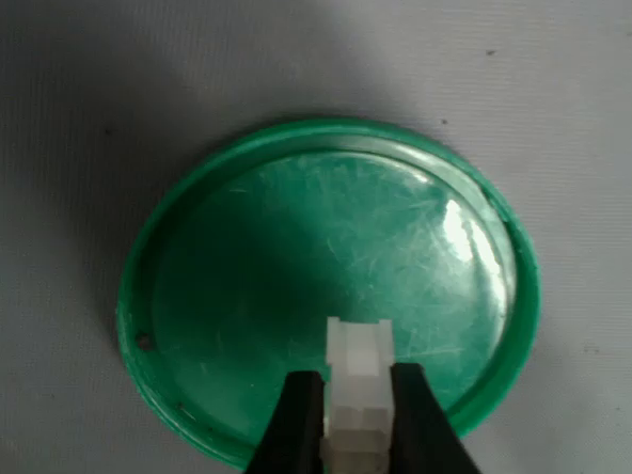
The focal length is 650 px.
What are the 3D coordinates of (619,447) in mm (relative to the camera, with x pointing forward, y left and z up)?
(169, -79, -55)

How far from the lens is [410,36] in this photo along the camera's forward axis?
0.116 meters

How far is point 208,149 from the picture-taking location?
0.122 metres

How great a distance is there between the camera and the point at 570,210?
0.445ft

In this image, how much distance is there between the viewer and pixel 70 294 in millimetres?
134

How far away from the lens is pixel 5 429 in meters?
0.148

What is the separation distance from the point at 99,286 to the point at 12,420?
0.041 metres

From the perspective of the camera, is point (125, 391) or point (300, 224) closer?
point (300, 224)

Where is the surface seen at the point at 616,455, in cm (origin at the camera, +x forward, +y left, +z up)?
(17.0, -7.9, -5.7)

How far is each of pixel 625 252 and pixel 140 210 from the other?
0.103 metres

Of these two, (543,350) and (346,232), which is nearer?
(346,232)

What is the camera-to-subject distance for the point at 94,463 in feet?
0.511

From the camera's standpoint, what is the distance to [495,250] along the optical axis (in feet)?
0.431

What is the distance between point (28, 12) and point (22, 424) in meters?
0.090

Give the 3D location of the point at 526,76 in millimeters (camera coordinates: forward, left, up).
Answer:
(122, -39, 30)

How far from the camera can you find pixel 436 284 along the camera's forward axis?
13.4 centimetres

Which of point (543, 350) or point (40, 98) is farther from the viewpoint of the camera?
point (543, 350)

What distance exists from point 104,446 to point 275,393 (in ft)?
0.145

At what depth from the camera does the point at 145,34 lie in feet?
0.368

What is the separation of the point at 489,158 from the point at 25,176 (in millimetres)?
88
